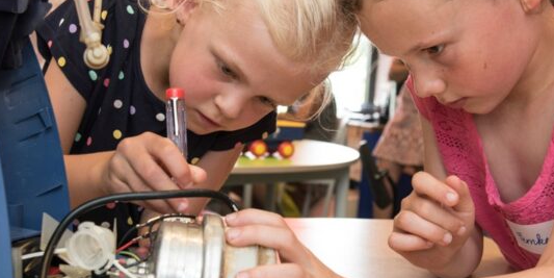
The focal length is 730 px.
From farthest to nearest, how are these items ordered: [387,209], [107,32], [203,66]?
[387,209]
[107,32]
[203,66]

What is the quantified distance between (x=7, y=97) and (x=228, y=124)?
0.38 meters

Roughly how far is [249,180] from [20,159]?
1806 millimetres

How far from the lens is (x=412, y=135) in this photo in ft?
11.8

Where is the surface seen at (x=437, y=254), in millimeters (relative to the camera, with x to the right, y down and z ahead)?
(185, 133, 847)

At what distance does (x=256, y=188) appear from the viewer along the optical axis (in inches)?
151

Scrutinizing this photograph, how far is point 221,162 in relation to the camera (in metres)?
1.24

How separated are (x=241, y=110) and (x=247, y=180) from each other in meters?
1.53

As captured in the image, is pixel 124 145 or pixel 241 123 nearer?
pixel 124 145

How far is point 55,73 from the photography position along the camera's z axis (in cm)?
107

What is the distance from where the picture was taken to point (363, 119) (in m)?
6.44

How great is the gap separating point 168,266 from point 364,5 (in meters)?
0.42

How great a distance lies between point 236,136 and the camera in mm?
1212

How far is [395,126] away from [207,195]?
10.1ft

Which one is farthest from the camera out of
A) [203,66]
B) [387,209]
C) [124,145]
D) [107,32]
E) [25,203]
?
[387,209]

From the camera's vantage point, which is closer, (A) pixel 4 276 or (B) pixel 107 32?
(A) pixel 4 276

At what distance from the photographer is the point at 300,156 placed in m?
2.73

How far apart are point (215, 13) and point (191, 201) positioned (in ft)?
0.80

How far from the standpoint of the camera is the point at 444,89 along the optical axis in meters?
0.80

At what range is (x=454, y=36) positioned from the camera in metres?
0.76

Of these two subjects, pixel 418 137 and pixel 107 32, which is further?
pixel 418 137

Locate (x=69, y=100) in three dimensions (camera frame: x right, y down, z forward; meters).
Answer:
(-0.31, -0.06, 1.07)

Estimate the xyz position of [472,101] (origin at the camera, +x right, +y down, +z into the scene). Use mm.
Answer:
(223, -43, 837)
